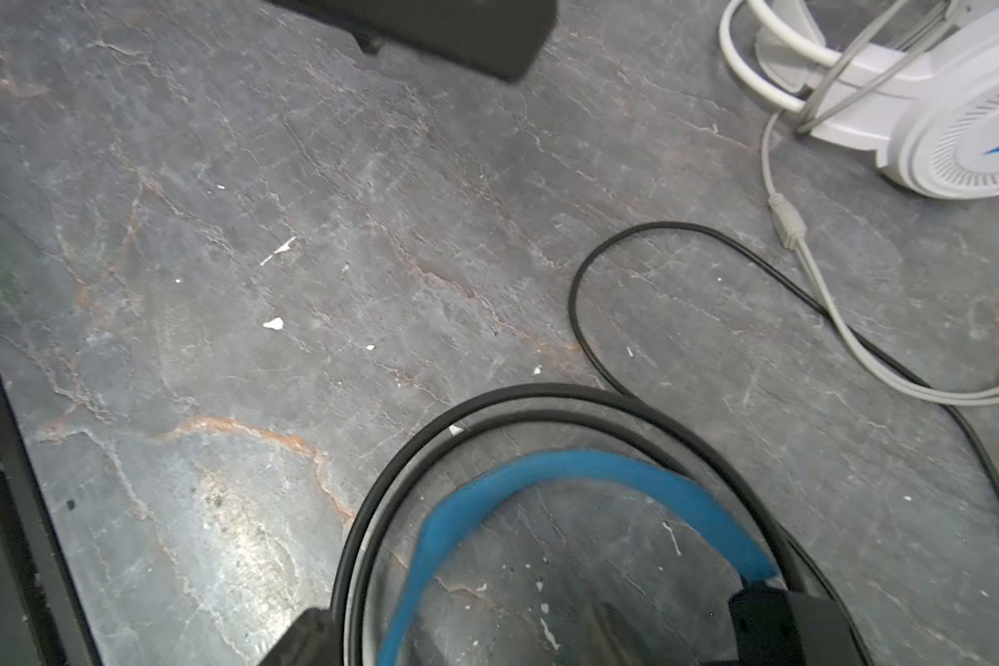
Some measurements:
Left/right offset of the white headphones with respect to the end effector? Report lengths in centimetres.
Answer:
25.5cm to the right.
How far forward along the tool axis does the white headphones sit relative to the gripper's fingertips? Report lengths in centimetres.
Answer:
~18.4cm.
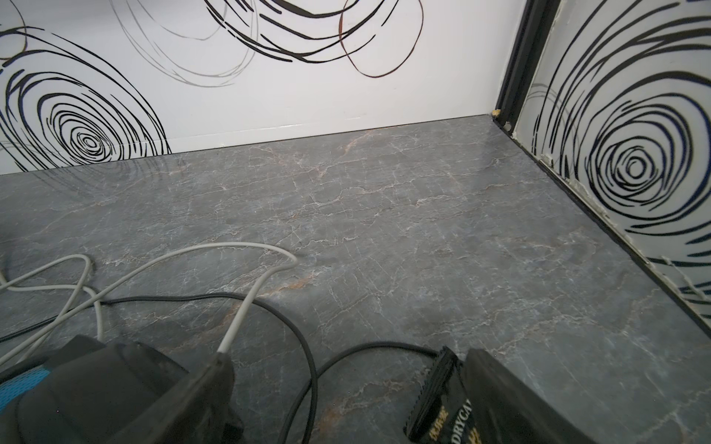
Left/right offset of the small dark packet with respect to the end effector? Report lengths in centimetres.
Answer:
4.6cm to the right.
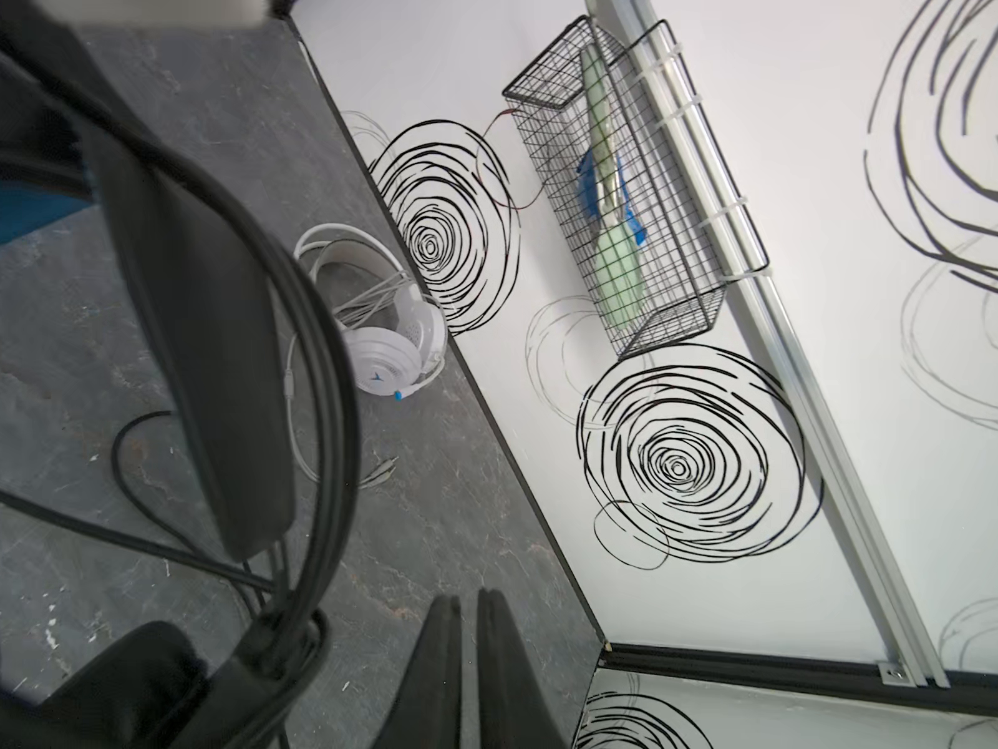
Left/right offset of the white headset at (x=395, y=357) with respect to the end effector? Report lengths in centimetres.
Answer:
7.8cm to the left.
